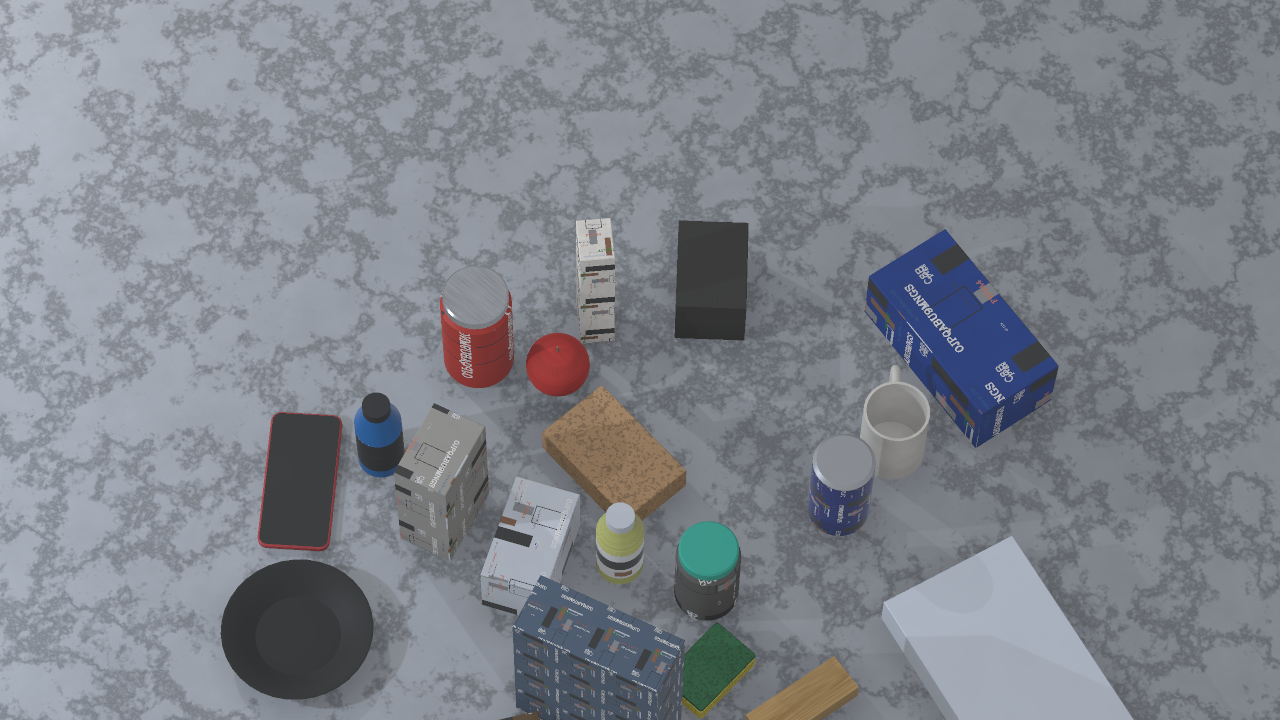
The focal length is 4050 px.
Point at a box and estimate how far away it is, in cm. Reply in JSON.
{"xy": [960, 338], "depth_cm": 432.8}
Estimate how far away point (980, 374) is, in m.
4.309
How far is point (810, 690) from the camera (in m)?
4.206
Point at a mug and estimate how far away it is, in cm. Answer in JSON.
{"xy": [896, 426], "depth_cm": 436.8}
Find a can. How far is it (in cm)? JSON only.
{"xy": [841, 484], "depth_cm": 420.5}
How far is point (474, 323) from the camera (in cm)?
425.6
